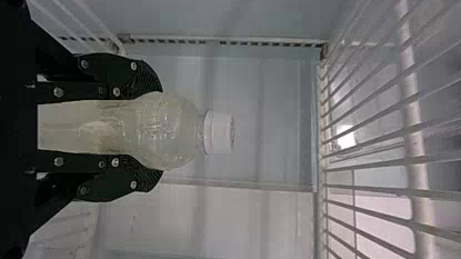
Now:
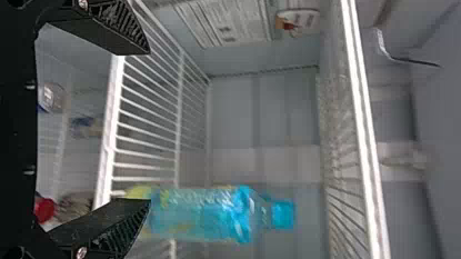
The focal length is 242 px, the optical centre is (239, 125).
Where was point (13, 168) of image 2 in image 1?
on the gripper
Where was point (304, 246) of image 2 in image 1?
out of view
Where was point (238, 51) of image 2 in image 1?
out of view
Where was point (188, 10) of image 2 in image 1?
out of view
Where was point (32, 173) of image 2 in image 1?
on the gripper
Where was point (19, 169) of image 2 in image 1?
on the gripper
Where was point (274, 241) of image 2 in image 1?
out of view
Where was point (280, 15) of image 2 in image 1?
out of view
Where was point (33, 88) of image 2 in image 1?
on the gripper
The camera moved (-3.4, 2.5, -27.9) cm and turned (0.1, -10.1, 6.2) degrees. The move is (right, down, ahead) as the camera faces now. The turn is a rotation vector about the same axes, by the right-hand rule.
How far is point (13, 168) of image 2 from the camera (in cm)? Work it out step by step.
Match in image 1: it moves with the camera, so can't triangulate
Depth: about 7.6 cm
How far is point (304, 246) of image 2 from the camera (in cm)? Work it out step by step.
Match in image 1: out of view, so can't triangulate
Depth: about 53.6 cm
